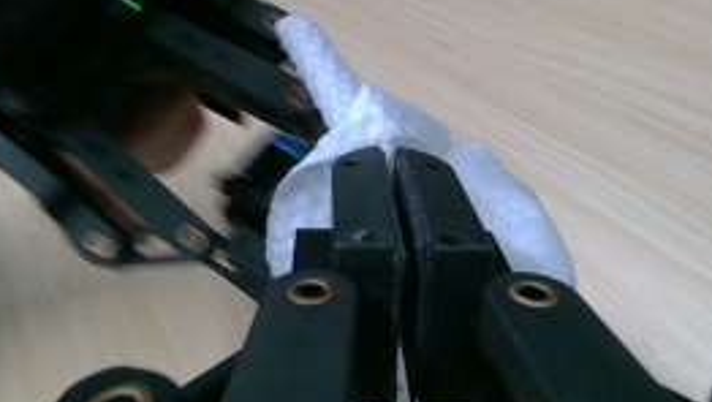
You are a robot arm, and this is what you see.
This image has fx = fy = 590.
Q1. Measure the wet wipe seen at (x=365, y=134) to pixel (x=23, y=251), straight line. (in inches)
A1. 12.4 in.

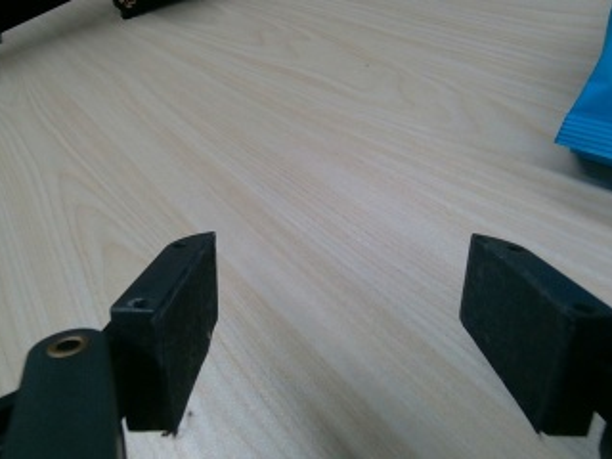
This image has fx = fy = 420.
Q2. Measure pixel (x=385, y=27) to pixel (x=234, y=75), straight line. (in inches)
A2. 4.2 in.

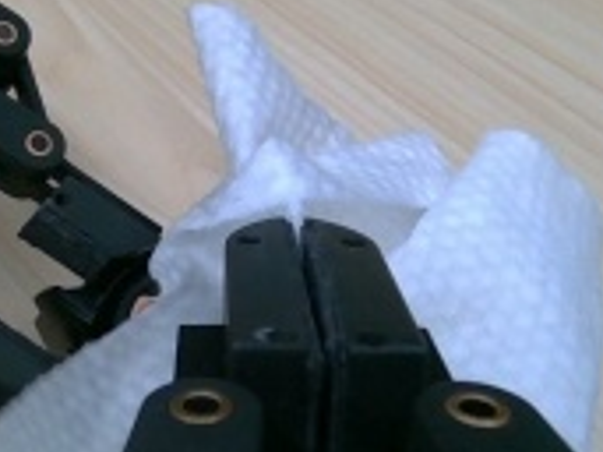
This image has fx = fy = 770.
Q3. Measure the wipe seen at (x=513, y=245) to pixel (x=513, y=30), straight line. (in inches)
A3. 6.6 in.

